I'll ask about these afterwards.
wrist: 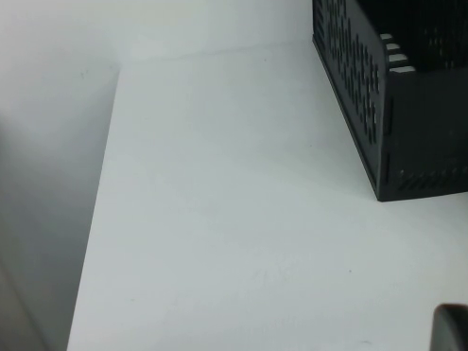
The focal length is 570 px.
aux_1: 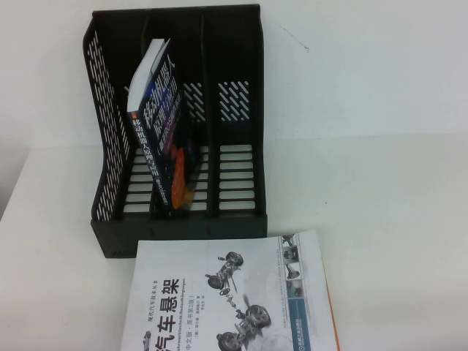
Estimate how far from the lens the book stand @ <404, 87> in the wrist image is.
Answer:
Roughly 33.7 centimeters
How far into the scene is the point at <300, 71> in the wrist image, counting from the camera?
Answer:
Roughly 54.6 centimeters
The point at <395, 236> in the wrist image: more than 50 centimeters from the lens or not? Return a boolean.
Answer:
False
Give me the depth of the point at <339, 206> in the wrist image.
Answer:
Roughly 38.5 centimeters
